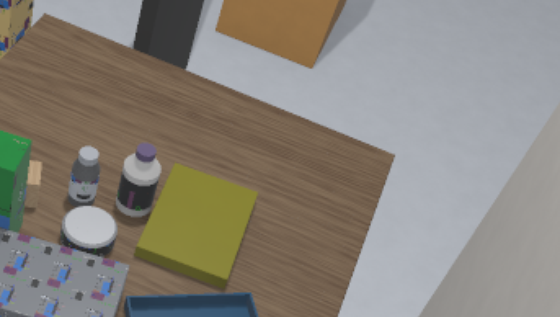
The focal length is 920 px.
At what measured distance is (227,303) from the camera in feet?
4.503

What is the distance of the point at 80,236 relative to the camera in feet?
4.410

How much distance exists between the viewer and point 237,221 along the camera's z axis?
1.474 m

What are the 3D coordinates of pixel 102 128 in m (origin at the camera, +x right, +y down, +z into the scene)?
(-0.304, -0.054, 1.578)

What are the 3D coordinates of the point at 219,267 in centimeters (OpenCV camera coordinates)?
(-8.9, 16.3, 139.4)

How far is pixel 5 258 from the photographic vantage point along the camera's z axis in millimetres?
1241

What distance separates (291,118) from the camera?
1.736 m

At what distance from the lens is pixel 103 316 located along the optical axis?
48.03 inches

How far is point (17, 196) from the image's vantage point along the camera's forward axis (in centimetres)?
127.0

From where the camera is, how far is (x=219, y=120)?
5.505ft

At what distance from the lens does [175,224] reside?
1.431 m

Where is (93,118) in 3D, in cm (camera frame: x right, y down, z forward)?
(-32.1, -7.1, 159.0)
